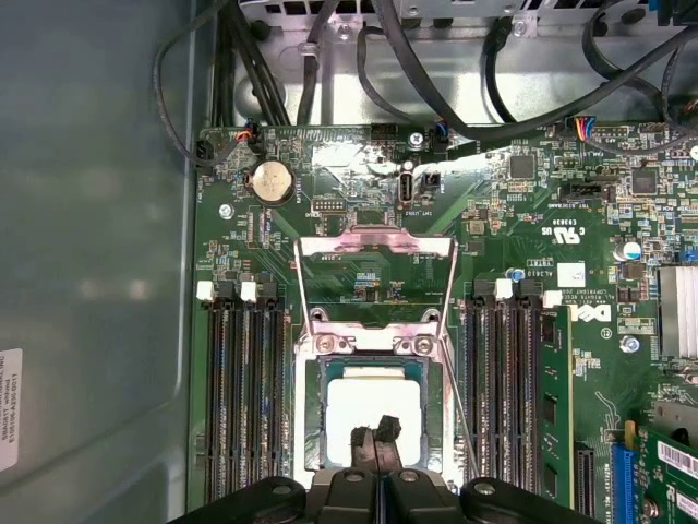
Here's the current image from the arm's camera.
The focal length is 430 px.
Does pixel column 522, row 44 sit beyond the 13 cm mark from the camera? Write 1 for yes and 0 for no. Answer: 1
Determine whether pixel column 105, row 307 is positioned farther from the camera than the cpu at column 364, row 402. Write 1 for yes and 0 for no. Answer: 0
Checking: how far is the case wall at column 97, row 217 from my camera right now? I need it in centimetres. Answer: It's about 14.6 cm away.
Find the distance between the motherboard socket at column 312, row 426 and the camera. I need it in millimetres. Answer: Its depth is about 209 mm.
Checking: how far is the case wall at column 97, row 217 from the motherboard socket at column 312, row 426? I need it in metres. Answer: Around 0.132 m.
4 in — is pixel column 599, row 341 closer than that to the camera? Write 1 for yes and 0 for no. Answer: 0
